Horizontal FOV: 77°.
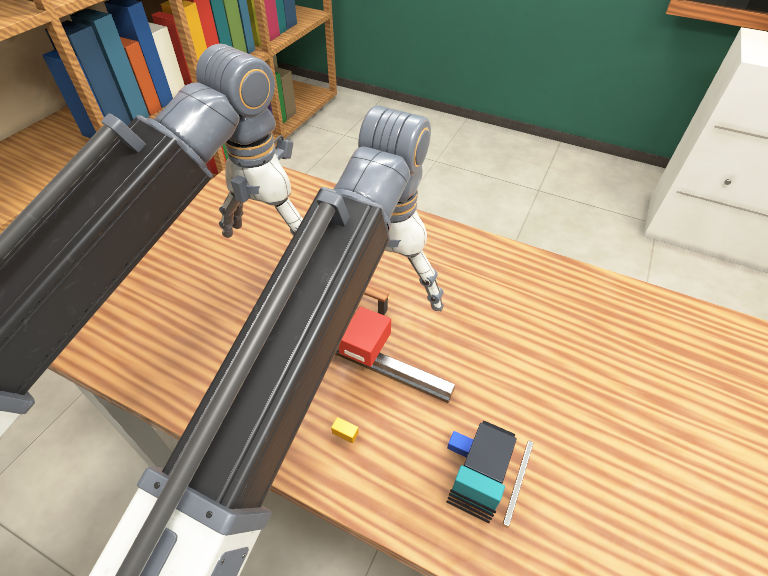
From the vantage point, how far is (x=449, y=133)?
2975 mm

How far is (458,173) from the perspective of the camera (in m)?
2.699

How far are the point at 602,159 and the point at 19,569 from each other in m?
3.143

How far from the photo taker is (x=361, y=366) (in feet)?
3.255

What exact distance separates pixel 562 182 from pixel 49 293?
2.624 meters

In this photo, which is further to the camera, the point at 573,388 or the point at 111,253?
the point at 573,388

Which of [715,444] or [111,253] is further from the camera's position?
[715,444]

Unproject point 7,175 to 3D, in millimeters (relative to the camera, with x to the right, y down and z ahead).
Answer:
(-1368, -409, 1749)

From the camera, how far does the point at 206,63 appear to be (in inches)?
20.57

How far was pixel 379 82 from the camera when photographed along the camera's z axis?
126.66 inches

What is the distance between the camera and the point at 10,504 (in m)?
1.503

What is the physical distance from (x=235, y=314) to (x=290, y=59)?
289.0 cm

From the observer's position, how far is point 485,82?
9.512 ft

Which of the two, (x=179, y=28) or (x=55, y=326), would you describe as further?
(x=179, y=28)

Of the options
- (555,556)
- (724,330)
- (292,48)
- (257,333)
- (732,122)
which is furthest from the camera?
(292,48)

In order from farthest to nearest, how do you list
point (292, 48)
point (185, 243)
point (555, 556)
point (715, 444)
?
point (292, 48), point (185, 243), point (715, 444), point (555, 556)

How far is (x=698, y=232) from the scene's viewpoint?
2236mm

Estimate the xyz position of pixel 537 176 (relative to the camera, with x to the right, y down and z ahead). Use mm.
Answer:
(858, -623, 2691)

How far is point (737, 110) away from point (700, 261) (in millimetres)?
709

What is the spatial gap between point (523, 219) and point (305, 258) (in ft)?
7.210

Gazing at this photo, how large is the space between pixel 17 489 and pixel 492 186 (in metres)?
2.389

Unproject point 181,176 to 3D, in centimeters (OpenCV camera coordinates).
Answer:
(-21.4, -11.8, 50.8)

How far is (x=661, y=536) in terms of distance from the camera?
787 millimetres
